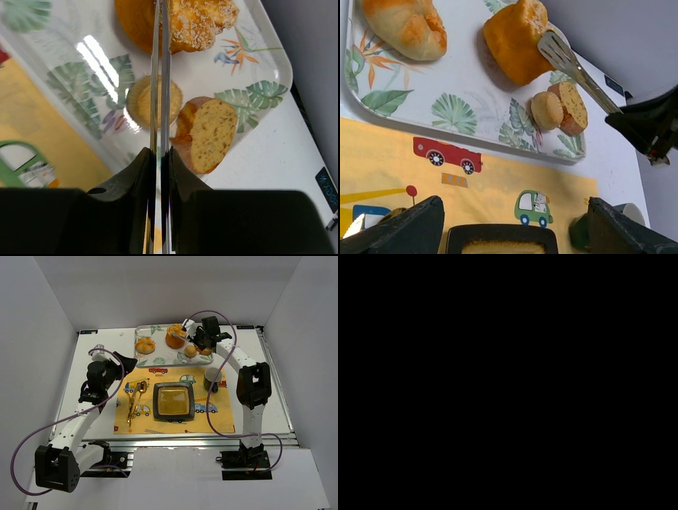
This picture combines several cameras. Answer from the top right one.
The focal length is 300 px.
### whats the distance gripper tips -> the bread near (515, 31)
36 centimeters

